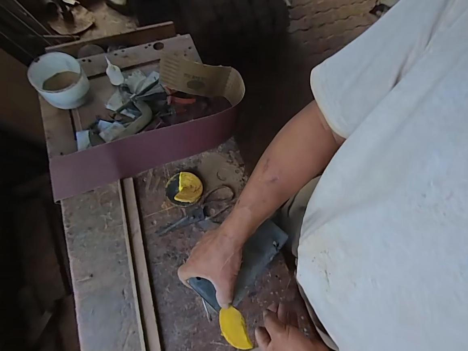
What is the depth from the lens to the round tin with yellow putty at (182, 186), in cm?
64.8
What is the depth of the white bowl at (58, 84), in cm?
70.2
